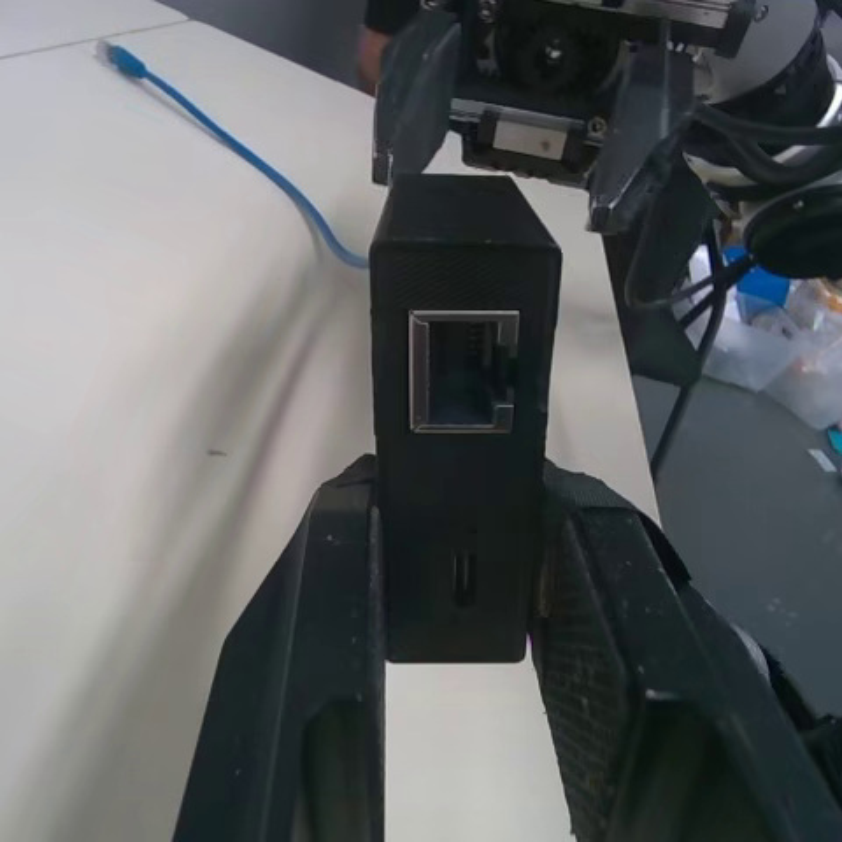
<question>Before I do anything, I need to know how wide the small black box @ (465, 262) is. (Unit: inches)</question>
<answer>Looks like 0.8 in.</answer>
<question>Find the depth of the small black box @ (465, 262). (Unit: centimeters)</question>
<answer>Depth: 7.5 cm.</answer>
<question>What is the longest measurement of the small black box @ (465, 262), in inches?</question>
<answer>That's around 2.6 in.</answer>
